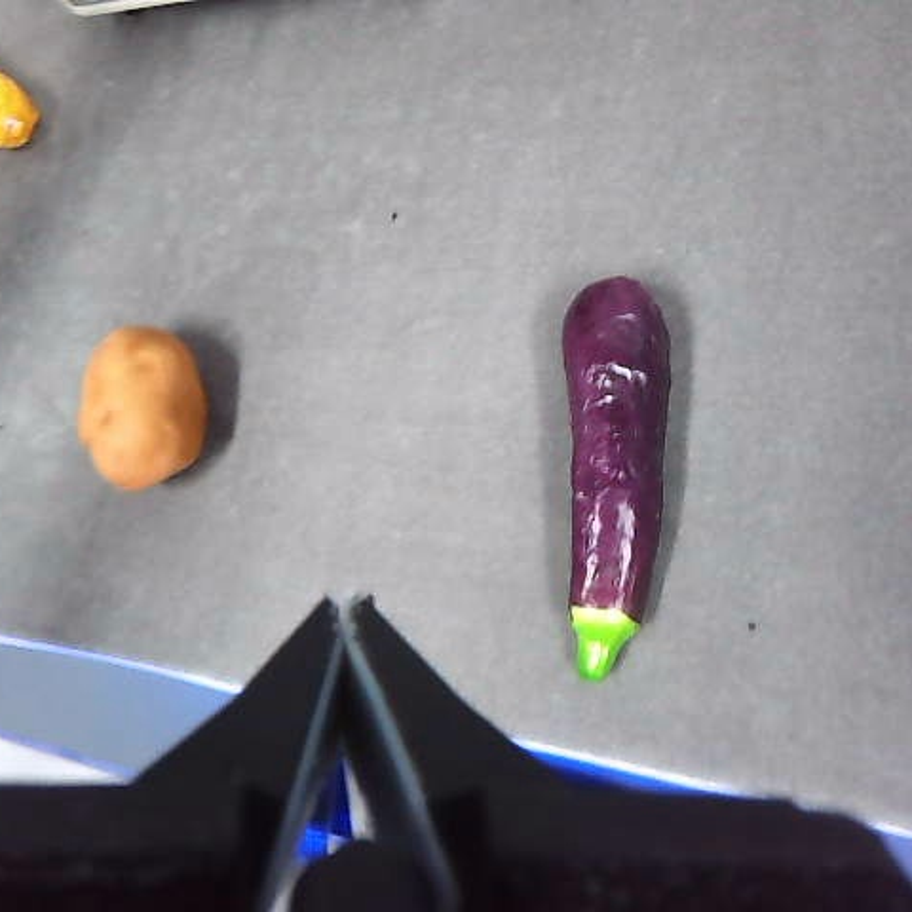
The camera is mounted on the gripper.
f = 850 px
<question>Based on this photo, does the dark purple oblong vegetable near x=616, y=341 appear left of the end effector?</question>
<answer>no</answer>
<question>What horizontal direction in the frame should the orange-brown potato near x=143, y=409 be shifted so that it lines up with the gripper?</question>
<answer>right</answer>
<question>Does forward motion of 10 cm put the gripper's fingertips on the near side of the point level with the orange-brown potato near x=143, y=409?</question>
<answer>yes</answer>
